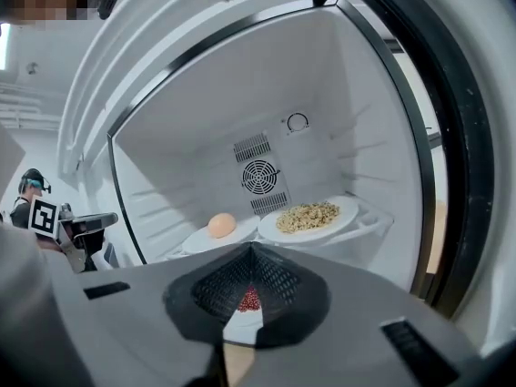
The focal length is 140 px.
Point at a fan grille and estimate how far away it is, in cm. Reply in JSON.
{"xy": [258, 177], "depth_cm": 32.6}
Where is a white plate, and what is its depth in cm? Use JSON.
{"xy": [348, 204], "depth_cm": 19.3}
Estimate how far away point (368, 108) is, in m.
0.110
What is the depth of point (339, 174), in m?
0.258
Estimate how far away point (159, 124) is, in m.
0.197
